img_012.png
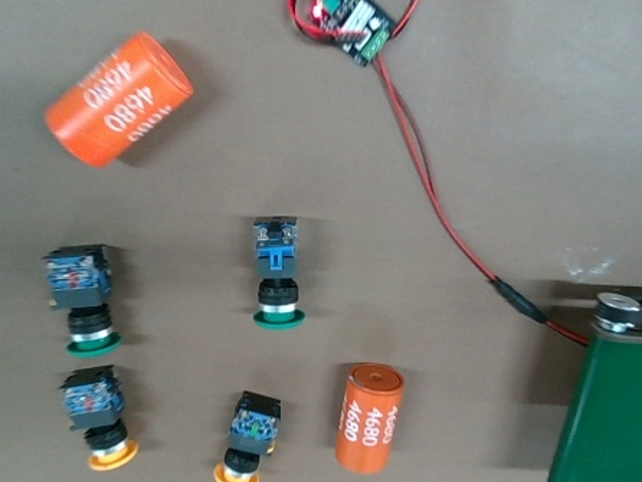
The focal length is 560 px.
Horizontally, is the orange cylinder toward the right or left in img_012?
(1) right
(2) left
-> (2) left
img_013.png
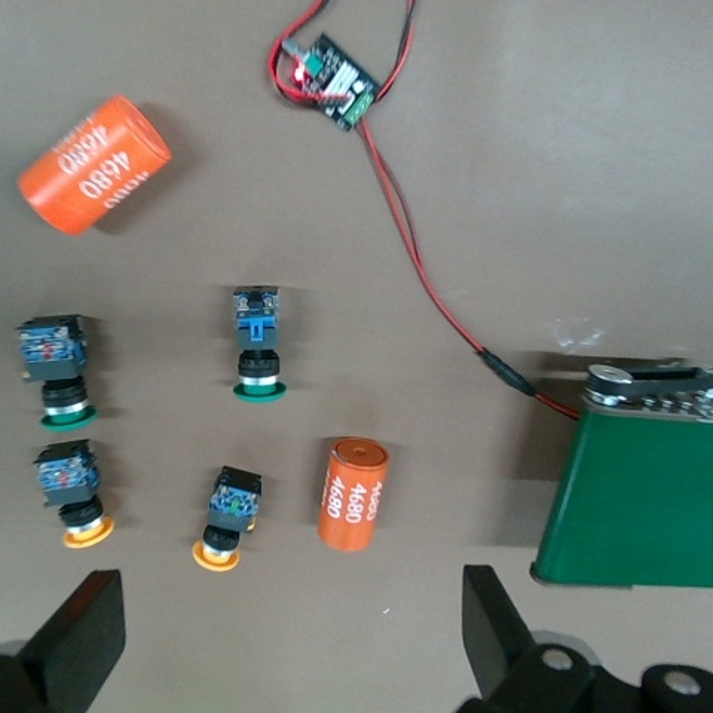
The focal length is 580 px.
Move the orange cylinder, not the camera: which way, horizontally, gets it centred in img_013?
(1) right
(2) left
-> (1) right
